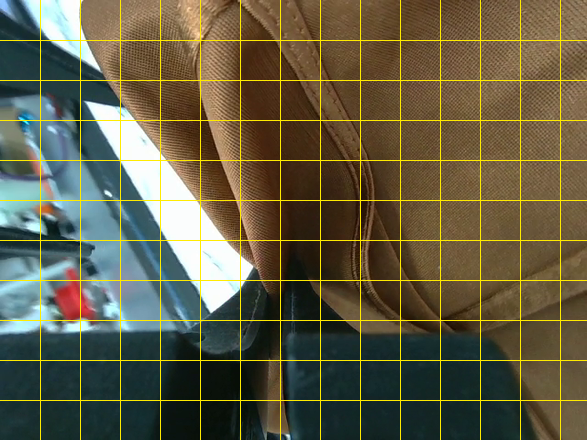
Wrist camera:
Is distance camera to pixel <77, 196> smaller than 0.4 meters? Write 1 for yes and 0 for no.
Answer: 0
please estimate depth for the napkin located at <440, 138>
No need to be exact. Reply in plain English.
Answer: The depth is 0.10 meters.
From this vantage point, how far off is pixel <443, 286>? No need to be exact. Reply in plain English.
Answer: About 0.12 meters from the camera.
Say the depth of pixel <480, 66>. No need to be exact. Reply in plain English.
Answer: Depth: 0.08 meters.
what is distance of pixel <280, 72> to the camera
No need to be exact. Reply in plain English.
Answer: 0.09 meters from the camera.
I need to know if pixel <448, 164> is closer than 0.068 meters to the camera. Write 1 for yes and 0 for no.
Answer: 0
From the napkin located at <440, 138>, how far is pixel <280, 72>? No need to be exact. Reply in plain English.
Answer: ~0.05 meters
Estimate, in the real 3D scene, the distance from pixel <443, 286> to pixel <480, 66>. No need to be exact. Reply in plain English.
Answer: That's roughly 0.07 meters.
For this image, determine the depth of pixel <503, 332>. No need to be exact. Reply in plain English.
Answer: It's 0.11 meters away.
